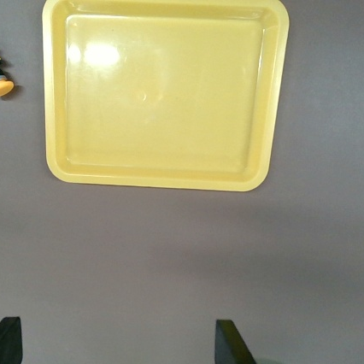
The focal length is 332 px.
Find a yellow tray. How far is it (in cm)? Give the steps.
Pixel: (167, 175)
Edge pixels: (44, 95), (278, 95)
Apparent size = 278 - 44 = 234 px
True size ≈ 34.2 cm
Depth = focal length × true size / apparent size = 332 × 34.2 / 234 = 48.5 cm
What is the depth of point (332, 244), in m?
0.544
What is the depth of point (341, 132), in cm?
50.0
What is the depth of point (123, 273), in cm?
57.0
